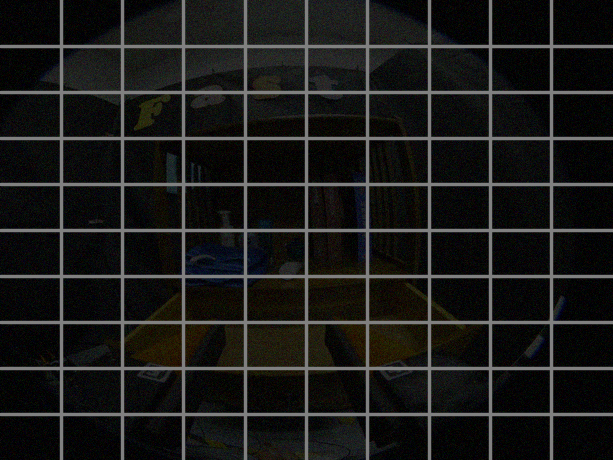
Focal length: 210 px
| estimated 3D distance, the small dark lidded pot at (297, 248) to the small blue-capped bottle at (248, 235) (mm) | 157 |
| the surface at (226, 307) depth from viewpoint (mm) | 487 |
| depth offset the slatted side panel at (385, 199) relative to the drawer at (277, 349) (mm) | 190 |
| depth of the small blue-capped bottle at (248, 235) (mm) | 622 |
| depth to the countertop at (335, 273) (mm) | 459 |
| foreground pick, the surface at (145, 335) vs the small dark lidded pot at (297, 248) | surface at (145, 335) |
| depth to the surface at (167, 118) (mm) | 895 |
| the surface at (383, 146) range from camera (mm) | 475 |
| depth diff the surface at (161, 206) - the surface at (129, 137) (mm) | -487 |
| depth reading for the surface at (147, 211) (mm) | 944 |
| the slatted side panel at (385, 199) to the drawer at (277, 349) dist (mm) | 481 |
